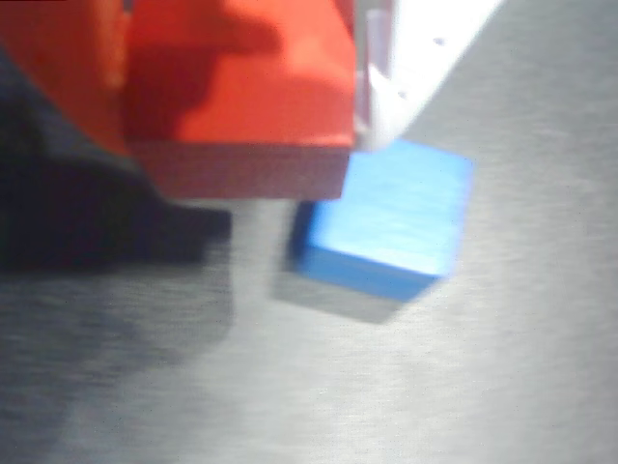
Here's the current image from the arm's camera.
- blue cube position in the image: <385, 221>
